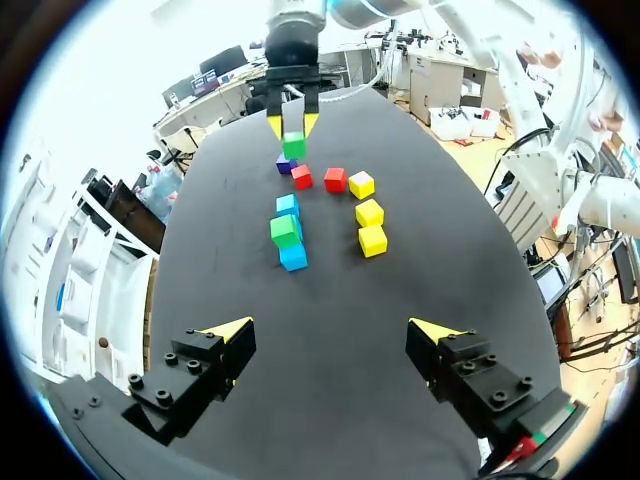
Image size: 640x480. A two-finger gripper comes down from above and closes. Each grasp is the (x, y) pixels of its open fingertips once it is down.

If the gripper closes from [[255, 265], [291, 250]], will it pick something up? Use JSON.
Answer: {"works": false, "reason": "finger_hits_object"}

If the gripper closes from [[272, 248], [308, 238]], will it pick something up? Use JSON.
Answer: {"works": true}

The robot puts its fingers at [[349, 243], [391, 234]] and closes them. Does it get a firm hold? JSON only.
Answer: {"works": true}

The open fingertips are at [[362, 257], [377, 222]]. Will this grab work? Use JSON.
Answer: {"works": false, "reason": "blocked"}

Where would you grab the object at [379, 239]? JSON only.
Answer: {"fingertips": [[354, 250], [390, 239]]}

